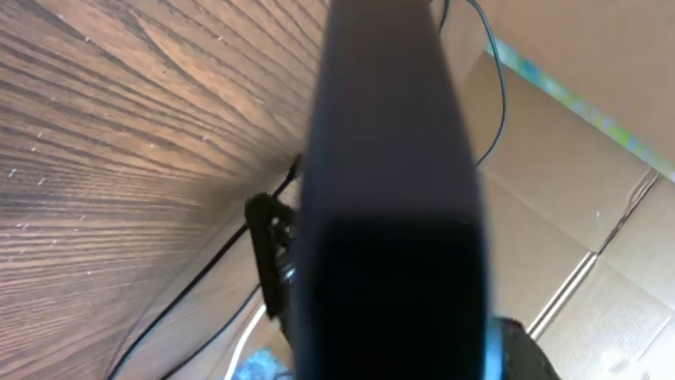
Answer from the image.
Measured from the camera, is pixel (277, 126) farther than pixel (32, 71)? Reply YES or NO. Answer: YES
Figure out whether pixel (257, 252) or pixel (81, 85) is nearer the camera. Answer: pixel (81, 85)
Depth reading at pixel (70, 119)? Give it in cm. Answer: ~16.5 centimeters
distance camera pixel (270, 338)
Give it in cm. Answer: ~100.2 centimeters
